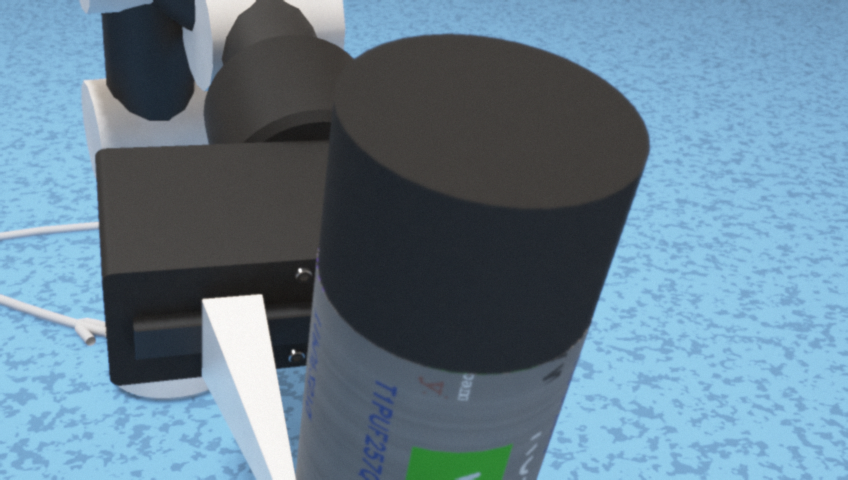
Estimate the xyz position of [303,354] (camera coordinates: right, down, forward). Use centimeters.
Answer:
(-3.8, 3.6, 30.9)

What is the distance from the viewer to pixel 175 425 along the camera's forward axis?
50.4 cm

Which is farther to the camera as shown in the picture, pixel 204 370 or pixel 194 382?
pixel 194 382

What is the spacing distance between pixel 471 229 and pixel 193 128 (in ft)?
1.120

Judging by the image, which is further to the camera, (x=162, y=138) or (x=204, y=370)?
(x=162, y=138)

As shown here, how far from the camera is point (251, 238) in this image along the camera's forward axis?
0.948 ft

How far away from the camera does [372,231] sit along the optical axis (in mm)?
174

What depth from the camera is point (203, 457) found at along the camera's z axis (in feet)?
1.575

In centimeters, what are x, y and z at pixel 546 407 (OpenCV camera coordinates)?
(2.6, 3.5, 20.4)

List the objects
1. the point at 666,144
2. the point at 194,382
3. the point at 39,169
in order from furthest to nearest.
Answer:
the point at 666,144 → the point at 39,169 → the point at 194,382

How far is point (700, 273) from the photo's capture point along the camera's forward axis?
678 mm

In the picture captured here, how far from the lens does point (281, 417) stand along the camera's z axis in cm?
25.6

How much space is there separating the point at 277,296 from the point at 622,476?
247 millimetres

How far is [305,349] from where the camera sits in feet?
1.015

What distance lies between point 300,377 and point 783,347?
11.30 inches

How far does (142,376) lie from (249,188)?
66 millimetres

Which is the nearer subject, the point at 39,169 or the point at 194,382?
the point at 194,382

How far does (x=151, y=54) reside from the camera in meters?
0.448

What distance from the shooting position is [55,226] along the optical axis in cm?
72.2

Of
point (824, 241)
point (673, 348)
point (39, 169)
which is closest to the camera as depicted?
point (673, 348)

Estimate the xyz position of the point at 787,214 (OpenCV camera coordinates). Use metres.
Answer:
(0.289, -0.020, 0.779)

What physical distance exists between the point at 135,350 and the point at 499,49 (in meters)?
0.145

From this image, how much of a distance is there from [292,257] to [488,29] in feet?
3.833
